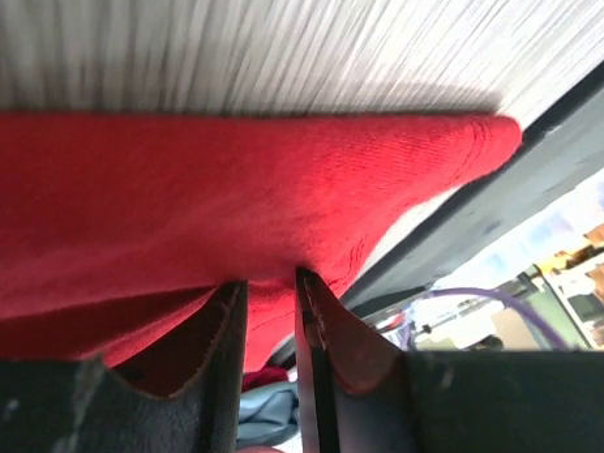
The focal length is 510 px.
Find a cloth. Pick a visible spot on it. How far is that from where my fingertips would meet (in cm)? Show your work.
Where the fingertips would meet: at (271, 270), depth: about 14.9 cm
Cloth: at (269, 407), depth: about 41.7 cm
Forward = object depth - fingertip depth = 41.7 - 14.9 = 26.8 cm
Right of the fingertips: about -0.8 cm
Down from the fingertips: about 14.5 cm
Total distance = sqrt(forward^2 + right^2 + down^2) = sqrt(26.8^2 + (-0.8)^2 + 14.5^2) = 30.5 cm
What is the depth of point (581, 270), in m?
2.896
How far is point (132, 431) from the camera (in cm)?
4.2
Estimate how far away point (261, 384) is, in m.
0.422
